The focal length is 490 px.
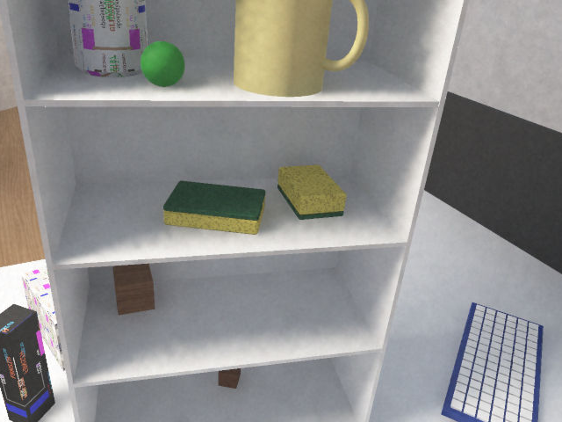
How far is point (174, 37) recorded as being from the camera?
0.56m

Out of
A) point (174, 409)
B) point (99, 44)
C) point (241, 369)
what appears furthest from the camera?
point (241, 369)

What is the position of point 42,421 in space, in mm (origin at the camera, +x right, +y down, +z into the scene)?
(-335, 295, 683)

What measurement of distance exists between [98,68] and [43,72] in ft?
0.18

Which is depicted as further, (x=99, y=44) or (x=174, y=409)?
(x=174, y=409)

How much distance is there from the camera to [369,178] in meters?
0.65

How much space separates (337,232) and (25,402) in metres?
0.47

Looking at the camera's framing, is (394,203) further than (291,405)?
No

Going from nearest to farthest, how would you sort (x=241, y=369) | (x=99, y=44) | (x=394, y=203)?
(x=99, y=44) → (x=394, y=203) → (x=241, y=369)

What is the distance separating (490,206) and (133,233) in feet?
3.33

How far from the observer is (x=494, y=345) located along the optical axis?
87.1 cm

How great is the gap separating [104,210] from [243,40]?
0.26 meters

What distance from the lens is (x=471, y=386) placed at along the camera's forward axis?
2.572 ft

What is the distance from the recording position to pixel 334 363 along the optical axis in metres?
0.81

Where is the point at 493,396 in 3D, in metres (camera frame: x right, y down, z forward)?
(0.332, 0.290, 0.772)

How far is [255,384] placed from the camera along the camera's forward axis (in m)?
0.77

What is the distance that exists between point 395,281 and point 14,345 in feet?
1.56

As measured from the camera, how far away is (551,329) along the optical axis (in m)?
0.95

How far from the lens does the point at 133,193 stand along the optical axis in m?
0.61

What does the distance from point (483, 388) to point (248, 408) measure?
37.2cm

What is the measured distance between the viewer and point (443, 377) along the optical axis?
818 millimetres

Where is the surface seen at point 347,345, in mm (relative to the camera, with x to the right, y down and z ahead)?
(85, 172, 629)
